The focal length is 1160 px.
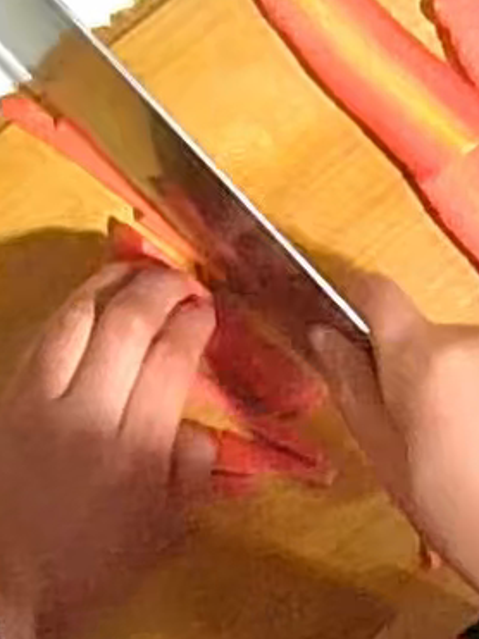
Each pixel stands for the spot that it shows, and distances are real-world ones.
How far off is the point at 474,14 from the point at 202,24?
0.108 metres

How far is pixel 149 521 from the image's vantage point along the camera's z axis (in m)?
0.415

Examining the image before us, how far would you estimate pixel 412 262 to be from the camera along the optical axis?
480 mm

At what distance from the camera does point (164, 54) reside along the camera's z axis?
1.535 ft

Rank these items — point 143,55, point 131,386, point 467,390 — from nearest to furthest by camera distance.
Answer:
point 467,390 → point 131,386 → point 143,55

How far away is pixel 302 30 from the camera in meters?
0.470

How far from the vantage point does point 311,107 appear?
48.0cm

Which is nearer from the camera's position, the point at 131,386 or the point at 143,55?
the point at 131,386

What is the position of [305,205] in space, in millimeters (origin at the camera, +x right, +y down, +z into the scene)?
(27, -45, 479)

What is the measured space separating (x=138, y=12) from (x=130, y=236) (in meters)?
0.086

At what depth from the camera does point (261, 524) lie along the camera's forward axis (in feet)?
1.551

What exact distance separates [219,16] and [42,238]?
11.1cm

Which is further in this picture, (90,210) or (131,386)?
(90,210)

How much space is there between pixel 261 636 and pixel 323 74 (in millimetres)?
229

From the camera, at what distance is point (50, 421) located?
1.351 ft

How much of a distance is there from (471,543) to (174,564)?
0.155 meters

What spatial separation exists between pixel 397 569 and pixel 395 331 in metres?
0.139

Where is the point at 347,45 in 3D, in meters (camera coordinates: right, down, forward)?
(0.042, -0.106, 0.468)

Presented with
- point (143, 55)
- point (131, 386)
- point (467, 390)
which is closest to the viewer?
point (467, 390)

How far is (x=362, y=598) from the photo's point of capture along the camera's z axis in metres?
0.475

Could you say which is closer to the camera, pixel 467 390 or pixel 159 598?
pixel 467 390

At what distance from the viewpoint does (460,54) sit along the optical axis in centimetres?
47.6

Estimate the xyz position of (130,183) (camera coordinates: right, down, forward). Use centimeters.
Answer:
(-4.3, -5.2, 46.7)
